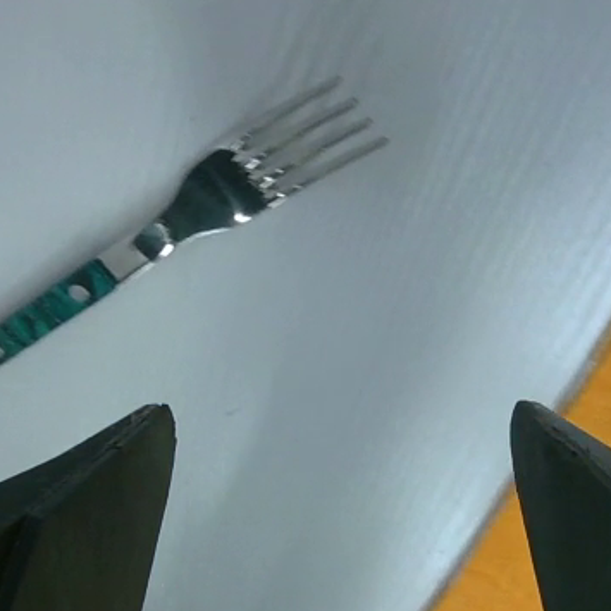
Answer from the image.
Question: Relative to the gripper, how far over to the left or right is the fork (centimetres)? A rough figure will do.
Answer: 2 to the left

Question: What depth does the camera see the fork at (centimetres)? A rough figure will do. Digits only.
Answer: 20

